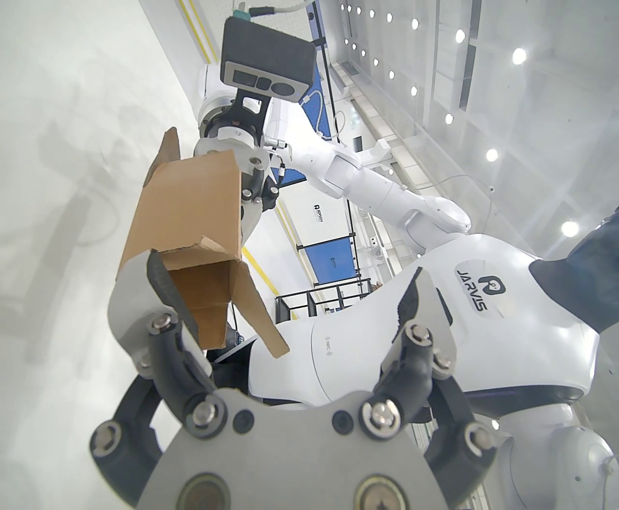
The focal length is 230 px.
Query: Can you estimate how far the carton at x=188, y=213 is from the point at x=335, y=208? Round it.
Result: 3.8 m.
Query: When you look at this picture and think about how far things are from the camera, which would you say is nearer, the carton at x=188, y=213 or the point at x=545, y=242?
Result: The carton at x=188, y=213.
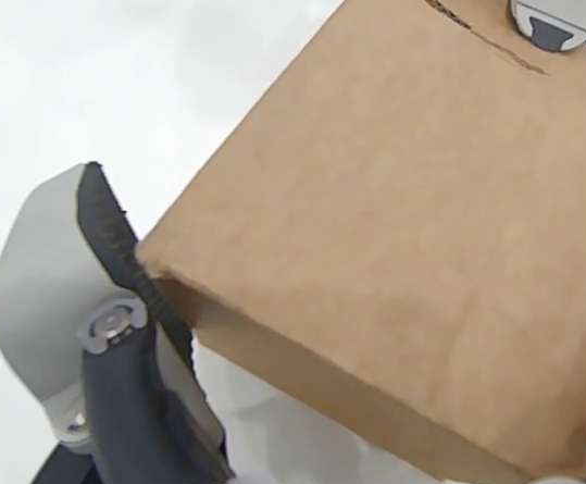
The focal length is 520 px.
Query: Can you estimate how far the point at x=44, y=260 is from the point at x=506, y=126? Round it.
Result: 0.1 m.
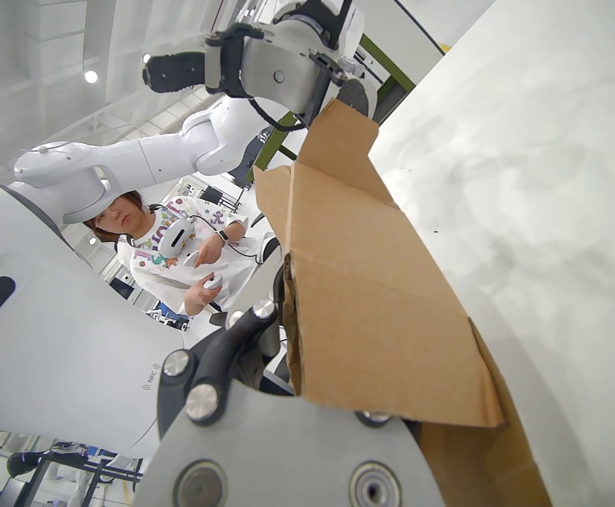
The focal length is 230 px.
Query: Can you estimate how far the point at x=66, y=119 is from the bench at x=504, y=143? Round it.
Result: 5.8 m.
